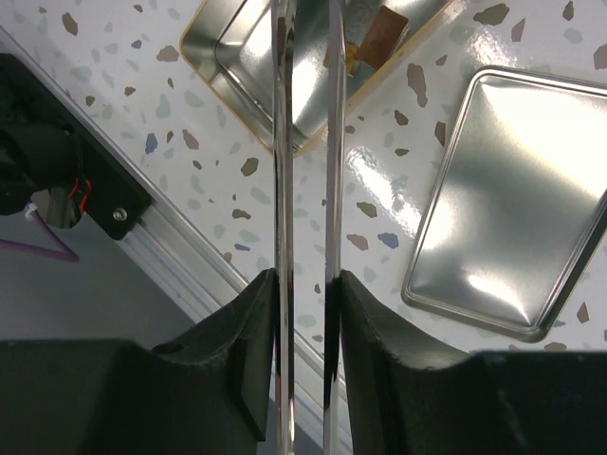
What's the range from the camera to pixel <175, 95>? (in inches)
12.8in
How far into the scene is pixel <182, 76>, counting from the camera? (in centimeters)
31.7cm
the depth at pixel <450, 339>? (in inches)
13.0in
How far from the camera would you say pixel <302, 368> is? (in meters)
0.390m
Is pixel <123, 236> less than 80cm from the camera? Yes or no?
yes
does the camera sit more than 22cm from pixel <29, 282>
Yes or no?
yes
